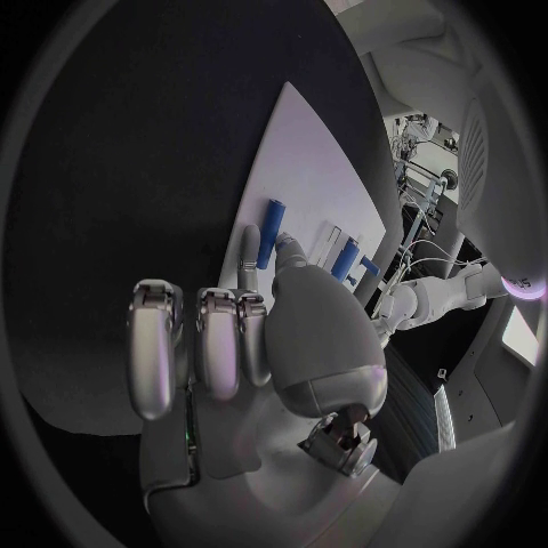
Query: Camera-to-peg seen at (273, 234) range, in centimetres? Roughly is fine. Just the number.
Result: 12
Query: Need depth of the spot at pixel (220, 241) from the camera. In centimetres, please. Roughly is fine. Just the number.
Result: 12
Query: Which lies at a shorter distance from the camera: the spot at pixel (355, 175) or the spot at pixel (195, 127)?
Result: spot at pixel (195, 127)
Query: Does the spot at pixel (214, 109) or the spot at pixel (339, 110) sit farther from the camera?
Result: spot at pixel (339, 110)
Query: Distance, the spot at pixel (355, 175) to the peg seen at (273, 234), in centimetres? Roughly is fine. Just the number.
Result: 15
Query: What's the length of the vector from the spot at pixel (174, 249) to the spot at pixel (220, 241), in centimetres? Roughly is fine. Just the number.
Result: 4
